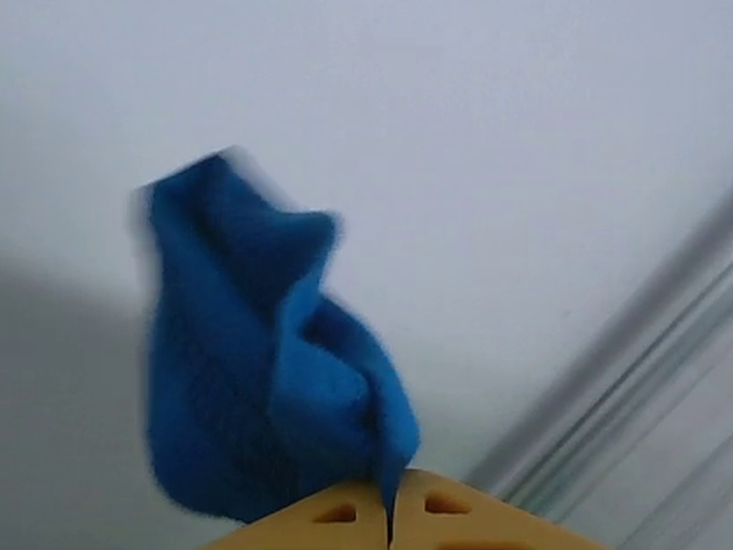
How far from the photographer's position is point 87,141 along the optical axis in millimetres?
465

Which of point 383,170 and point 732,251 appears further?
point 732,251

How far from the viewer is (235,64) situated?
0.477 meters

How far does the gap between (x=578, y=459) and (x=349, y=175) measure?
0.555 meters

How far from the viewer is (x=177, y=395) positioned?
10.4cm

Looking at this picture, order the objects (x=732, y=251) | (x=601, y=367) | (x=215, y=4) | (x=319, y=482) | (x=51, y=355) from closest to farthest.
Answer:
(x=319, y=482), (x=215, y=4), (x=51, y=355), (x=732, y=251), (x=601, y=367)

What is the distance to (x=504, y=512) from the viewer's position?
0.256 ft

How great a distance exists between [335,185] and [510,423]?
1.724 feet

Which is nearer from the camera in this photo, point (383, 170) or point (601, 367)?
point (383, 170)

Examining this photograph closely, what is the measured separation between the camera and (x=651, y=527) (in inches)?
32.69

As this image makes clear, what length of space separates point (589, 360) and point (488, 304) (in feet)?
0.820

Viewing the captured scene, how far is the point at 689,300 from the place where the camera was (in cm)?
86.5

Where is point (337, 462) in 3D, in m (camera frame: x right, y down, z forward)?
(-0.004, 0.024, 0.090)

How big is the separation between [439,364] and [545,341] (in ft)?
0.530

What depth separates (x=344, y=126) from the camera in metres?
0.547

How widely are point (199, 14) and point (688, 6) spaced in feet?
1.531

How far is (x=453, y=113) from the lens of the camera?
58.8cm

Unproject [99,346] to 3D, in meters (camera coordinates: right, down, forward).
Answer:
(-0.220, 0.059, 0.572)

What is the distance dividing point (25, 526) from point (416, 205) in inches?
18.80

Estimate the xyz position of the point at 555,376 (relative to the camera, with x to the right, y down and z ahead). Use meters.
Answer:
(0.260, 0.138, 0.940)

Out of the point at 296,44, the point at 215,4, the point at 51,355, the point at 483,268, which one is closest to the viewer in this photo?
the point at 215,4

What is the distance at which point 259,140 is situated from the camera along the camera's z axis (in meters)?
0.521

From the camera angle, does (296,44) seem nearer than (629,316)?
Yes
